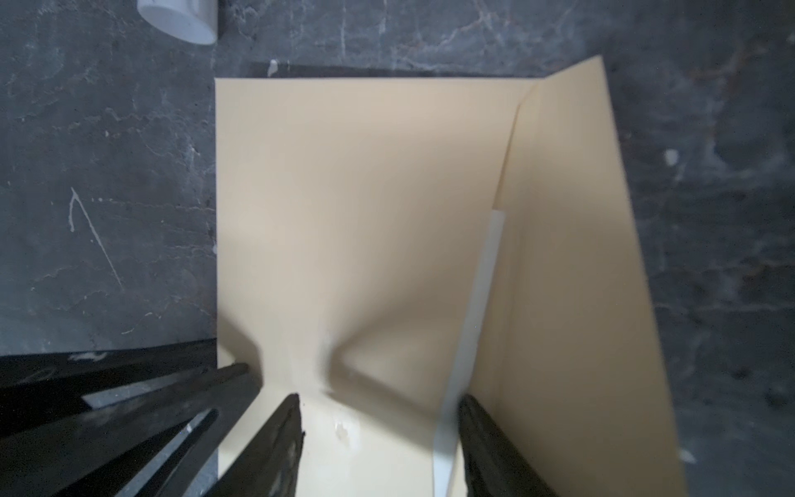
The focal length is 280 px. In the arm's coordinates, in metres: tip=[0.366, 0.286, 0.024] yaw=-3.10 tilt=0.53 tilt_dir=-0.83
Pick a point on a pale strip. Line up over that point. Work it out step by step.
Pale strip: pixel (477, 301)
Spot straight below the gripper: (385, 392)
Offset right in the picture ≈ 0.031 m
Offset up in the picture ≈ 0.035 m
Picture right, in the arm's axes = (cos(yaw), sin(yaw)) = (cos(-3.10), sin(-3.10)) = (-0.999, -0.042)
Picture up, in the arm's axes = (-sin(yaw), cos(yaw)) = (0.042, -0.999)
Move = offset right * picture right + offset up * picture up = 0.031 * (-0.999, -0.042) + 0.035 * (0.042, -0.999) = (-0.029, -0.036) m
Goal = tip + move = (0.366, 0.286) + (-0.029, -0.036) = (0.337, 0.250) m
Length of the move = sqrt((-0.029)^2 + (-0.036)^2) = 0.046 m
Lined up before the move (within 0.02 m)? 0.046 >= 0.02, so no
